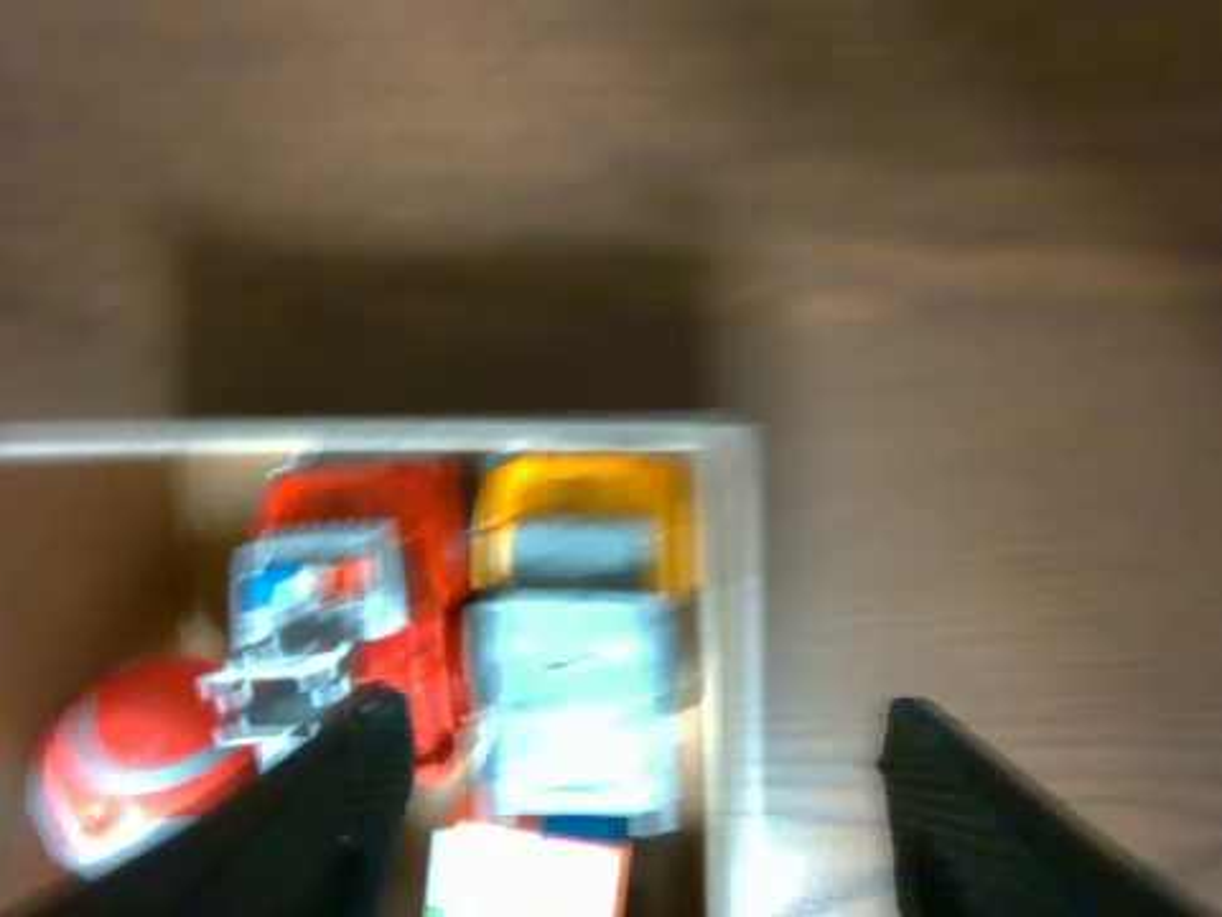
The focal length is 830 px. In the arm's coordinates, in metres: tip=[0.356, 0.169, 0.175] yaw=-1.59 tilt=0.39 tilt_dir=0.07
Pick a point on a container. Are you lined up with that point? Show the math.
Container: at (70, 523)
Where the gripper would land: (660, 568)
Error right in the image: about -0.173 m
Error up in the image: about 0.009 m
Image right, in the arm's axes = (cos(yaw), sin(yaw)) = (cos(-1.59), sin(-1.59)) = (-0.019, -1.000)
Image up, in the arm's axes = (-sin(yaw), cos(yaw)) = (1.000, -0.019)
Move = error right * image right + error up * image up = -0.173 * (-0.019, -1.000) + 0.009 * (1.000, -0.019) = (0.012, 0.173) m
Goal = tip + move = (0.356, 0.169) + (0.012, 0.173) = (0.368, 0.342) m
Distance to move = sqrt(0.012^2 + 0.173^2) = 0.173 m
Lined up (within 0.02 m)? 0.173 >= 0.02, so no
